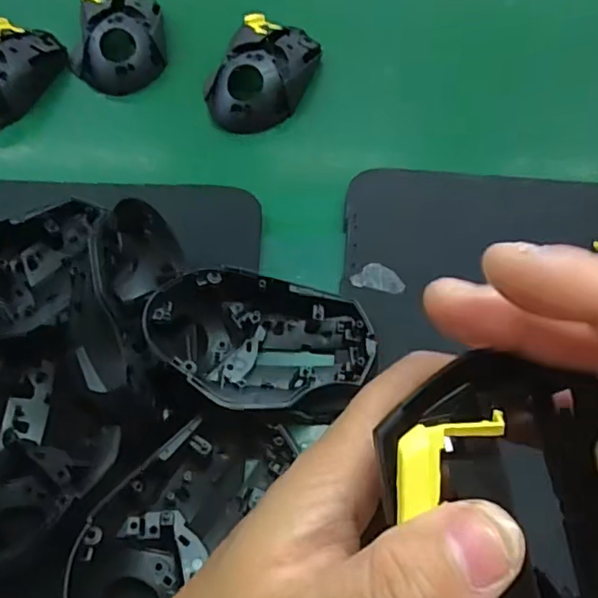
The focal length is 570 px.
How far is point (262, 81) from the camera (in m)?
0.406
